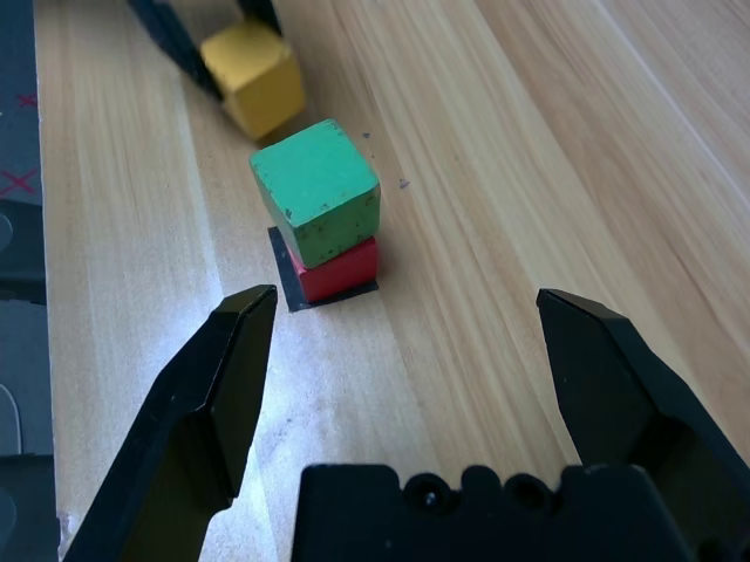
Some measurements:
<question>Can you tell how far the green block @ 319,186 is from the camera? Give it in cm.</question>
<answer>Its depth is about 18.1 centimetres.</answer>
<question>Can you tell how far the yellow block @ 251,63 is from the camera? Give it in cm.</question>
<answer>Its depth is about 24.6 centimetres.</answer>
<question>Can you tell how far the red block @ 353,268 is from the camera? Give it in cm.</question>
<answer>Its depth is about 22.9 centimetres.</answer>
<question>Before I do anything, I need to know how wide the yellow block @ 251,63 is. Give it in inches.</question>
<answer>Looks like 1.7 inches.</answer>
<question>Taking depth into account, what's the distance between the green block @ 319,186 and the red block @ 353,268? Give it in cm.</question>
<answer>Looks like 5.8 centimetres.</answer>
